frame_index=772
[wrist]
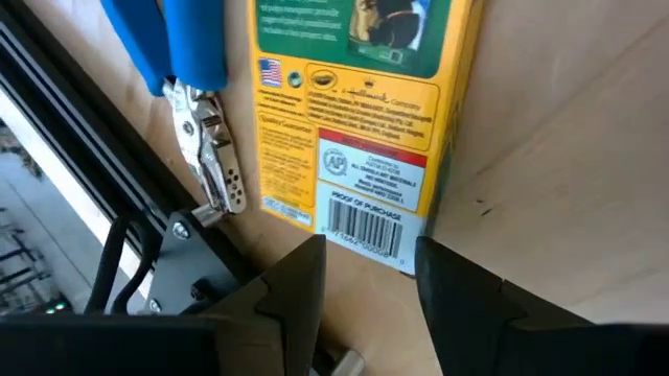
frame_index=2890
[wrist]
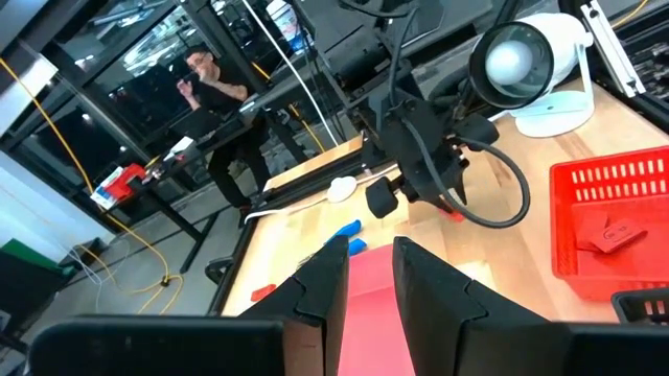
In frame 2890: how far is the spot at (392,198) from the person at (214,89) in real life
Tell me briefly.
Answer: That's roughly 2.406m.
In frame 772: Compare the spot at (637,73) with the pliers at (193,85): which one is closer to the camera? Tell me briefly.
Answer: Closer: the spot at (637,73)
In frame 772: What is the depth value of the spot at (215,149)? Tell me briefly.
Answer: 0.151m or so.
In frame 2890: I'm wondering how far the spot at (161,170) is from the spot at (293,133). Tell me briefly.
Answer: Just about 1.061m.
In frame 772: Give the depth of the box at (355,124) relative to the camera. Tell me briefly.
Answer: 0.102m, roughly.
